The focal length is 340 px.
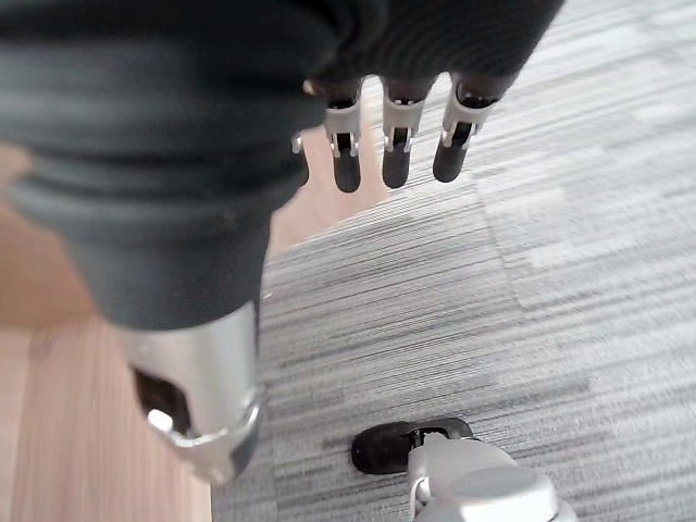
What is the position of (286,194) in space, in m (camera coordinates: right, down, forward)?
(-0.009, -0.017, 0.071)

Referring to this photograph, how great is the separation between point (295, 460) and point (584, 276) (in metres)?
0.51

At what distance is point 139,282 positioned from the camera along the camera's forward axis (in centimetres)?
6.6

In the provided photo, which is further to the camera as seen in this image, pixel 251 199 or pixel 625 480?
pixel 625 480

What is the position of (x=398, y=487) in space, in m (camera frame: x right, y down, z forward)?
(0.093, 0.291, 0.477)

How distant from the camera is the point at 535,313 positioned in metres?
0.51

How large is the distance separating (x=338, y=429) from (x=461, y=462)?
0.28m

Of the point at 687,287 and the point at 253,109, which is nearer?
the point at 253,109

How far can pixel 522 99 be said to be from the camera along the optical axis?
62.0cm

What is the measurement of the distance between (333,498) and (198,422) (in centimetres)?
48.1

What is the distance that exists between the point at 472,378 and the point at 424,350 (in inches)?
2.98

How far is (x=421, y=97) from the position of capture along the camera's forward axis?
0.14 meters

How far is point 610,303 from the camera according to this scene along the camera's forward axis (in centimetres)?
49.4

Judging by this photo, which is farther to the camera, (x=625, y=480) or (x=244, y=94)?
(x=625, y=480)

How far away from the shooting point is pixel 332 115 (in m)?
0.15

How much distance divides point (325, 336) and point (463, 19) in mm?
513

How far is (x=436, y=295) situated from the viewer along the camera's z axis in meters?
0.54

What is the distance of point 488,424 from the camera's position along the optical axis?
1.567ft

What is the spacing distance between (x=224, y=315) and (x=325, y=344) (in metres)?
0.49

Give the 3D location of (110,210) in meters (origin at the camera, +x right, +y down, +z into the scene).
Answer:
(-0.036, -0.011, 0.057)

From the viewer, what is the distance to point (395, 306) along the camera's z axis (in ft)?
1.81
